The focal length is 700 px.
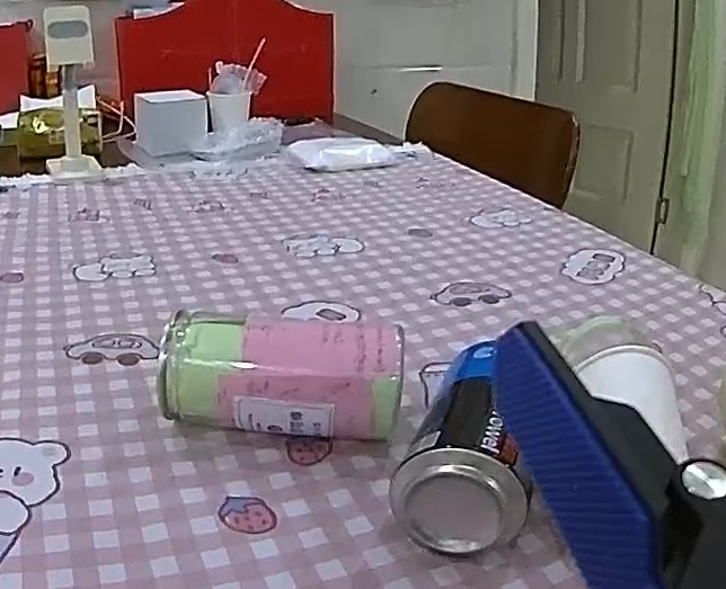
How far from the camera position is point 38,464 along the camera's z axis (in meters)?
0.353

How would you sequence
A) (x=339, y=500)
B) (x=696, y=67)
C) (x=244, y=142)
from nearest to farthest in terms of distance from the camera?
(x=339, y=500)
(x=244, y=142)
(x=696, y=67)

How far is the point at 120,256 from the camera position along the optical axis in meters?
0.636

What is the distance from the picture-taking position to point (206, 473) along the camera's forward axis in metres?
0.368

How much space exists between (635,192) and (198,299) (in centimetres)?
223.6

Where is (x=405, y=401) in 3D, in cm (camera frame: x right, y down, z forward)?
(2.8, 6.9, 44.8)

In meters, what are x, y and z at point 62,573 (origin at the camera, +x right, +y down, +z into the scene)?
(-0.129, 0.136, 0.284)

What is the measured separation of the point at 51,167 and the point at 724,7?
215.0 cm

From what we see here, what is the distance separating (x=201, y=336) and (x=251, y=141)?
2.168ft

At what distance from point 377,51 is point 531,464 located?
1.547 metres

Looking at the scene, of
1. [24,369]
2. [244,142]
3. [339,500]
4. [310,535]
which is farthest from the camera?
[244,142]

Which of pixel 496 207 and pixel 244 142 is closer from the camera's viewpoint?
pixel 496 207

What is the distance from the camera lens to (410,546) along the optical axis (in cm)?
32.8

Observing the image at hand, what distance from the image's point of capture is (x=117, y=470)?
0.361 metres

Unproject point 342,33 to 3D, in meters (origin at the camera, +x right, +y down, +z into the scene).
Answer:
(-0.037, -0.582, 1.488)

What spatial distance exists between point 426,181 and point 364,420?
0.590m

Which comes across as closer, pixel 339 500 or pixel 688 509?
pixel 688 509

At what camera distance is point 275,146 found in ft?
3.261

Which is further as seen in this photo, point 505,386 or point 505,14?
point 505,14

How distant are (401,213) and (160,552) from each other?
1.811ft

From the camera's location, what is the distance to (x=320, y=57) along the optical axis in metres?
1.280

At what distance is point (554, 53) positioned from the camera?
8.102 ft

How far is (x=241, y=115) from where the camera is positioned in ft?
3.501
